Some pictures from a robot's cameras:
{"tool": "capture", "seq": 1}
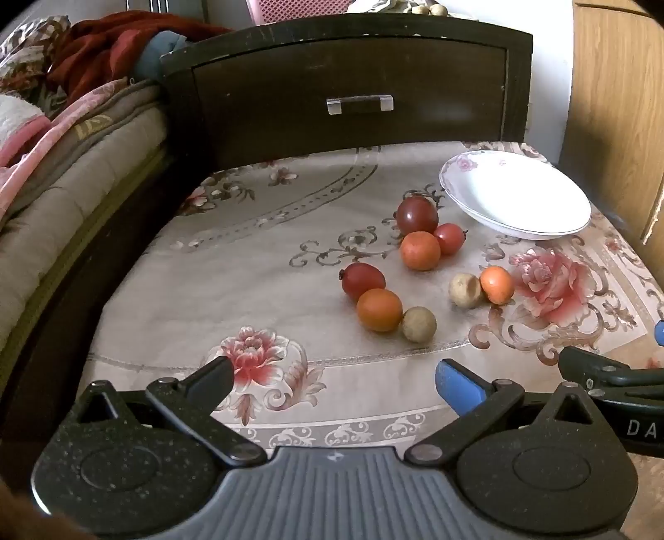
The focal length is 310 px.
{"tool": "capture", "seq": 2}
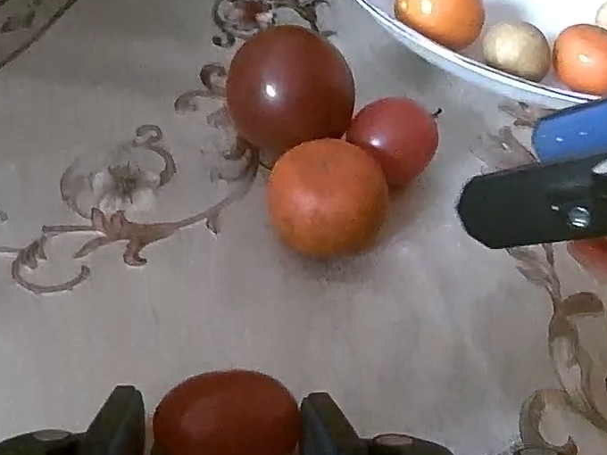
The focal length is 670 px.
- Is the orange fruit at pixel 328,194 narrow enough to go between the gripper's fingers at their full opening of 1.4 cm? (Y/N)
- N.
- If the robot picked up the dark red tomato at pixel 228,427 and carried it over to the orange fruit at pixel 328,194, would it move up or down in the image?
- Up.
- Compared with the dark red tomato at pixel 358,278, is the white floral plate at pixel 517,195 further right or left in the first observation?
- Right.
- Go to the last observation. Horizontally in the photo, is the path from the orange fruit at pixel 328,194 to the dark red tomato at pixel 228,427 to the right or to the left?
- Left.
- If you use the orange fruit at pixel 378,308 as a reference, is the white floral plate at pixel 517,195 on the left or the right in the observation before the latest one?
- Right.
